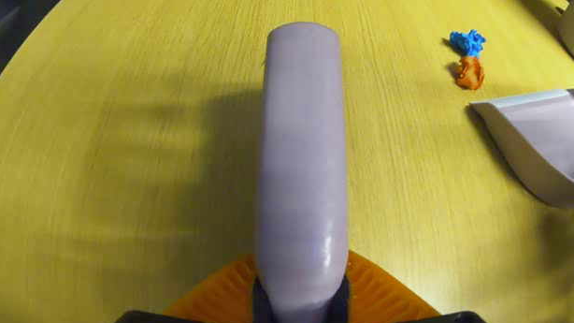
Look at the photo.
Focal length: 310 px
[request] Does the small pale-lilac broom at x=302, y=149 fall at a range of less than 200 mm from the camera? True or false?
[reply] true
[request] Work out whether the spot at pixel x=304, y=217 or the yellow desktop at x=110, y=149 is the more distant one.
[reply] Probably the yellow desktop at x=110, y=149.
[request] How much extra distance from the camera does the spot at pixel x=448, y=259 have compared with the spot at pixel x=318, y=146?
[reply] About 65 mm further away.
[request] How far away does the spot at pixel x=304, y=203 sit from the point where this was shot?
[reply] 109 mm from the camera.
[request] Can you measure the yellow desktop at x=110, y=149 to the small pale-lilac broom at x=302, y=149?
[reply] Roughly 164 mm in a straight line.
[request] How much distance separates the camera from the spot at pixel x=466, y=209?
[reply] Its depth is about 196 mm.
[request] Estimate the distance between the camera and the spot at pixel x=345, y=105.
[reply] Looks like 228 mm.
